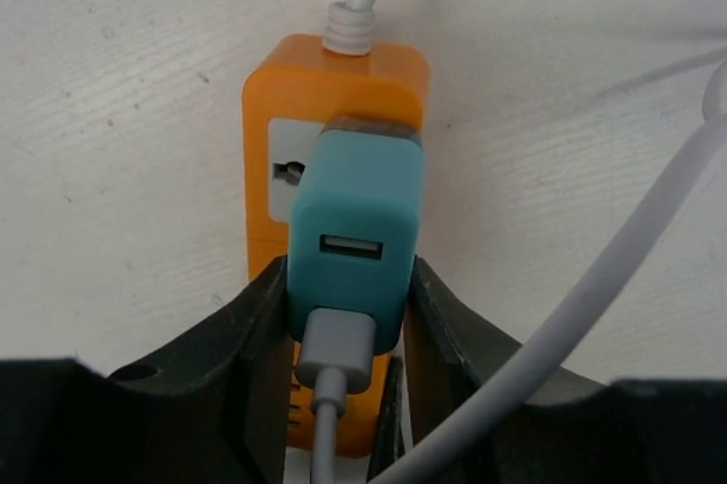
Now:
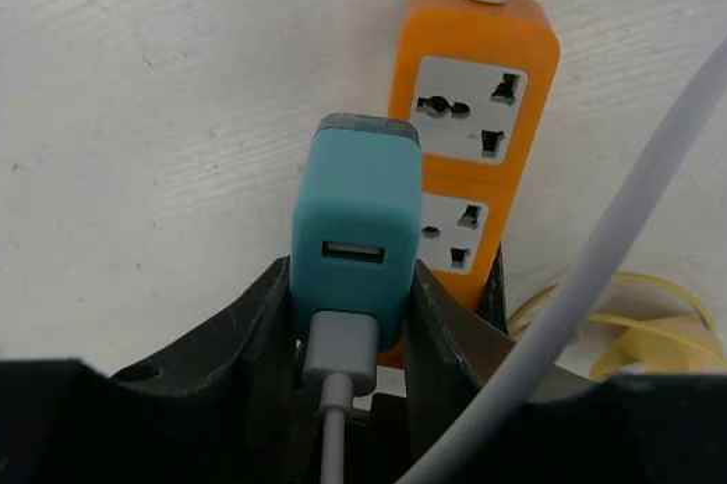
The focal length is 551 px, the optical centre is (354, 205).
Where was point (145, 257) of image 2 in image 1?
hidden
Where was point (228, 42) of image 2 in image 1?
[140, 180]
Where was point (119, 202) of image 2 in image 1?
[42, 331]
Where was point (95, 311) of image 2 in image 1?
hidden
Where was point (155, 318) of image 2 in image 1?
hidden
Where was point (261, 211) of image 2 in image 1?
hidden
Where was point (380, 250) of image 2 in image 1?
moved
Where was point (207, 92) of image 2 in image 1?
[122, 226]
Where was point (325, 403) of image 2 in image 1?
on the gripper
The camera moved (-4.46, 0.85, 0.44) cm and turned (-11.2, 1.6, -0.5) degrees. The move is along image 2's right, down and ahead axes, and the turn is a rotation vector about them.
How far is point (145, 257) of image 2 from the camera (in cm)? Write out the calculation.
Same point in image 1: hidden, so can't triangulate
Depth by eye ≈ 26.5 cm
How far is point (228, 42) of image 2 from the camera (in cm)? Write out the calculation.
Same point in image 1: (140, 180)
Lens distortion: small
Corrected for the turn = (140, 180) rotated by (11.2, -1.6, 0.5) degrees = (116, 67)
Shift in x = 116 − 228 = -112 px
Pixels from centre = 116 − 354 = -238 px
Depth = (focal length × move right − pixels from centre × move ahead) ÷ shift = (551 × (-4.46) − (-238) × 0.44) ÷ (-112) = (-2457.46 − (-104.72)) ÷ (-112) = -2352.74 ÷ (-112) = 21.0 cm
